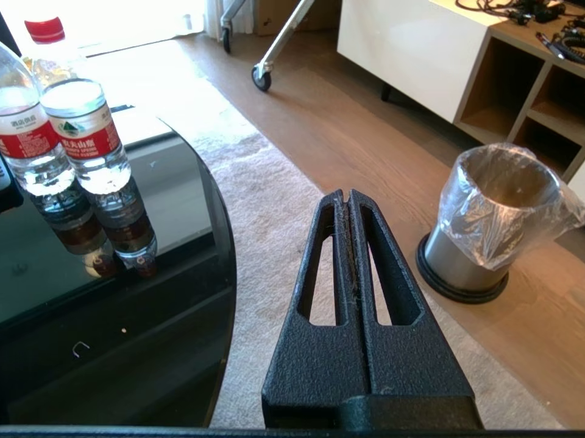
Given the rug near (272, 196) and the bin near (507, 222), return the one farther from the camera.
Out of the rug near (272, 196) and the bin near (507, 222), the one further from the camera is the rug.
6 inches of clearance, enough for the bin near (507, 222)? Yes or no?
No
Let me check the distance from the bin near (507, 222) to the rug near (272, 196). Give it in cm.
The distance of the bin near (507, 222) from the rug near (272, 196) is about 64.1 centimetres.
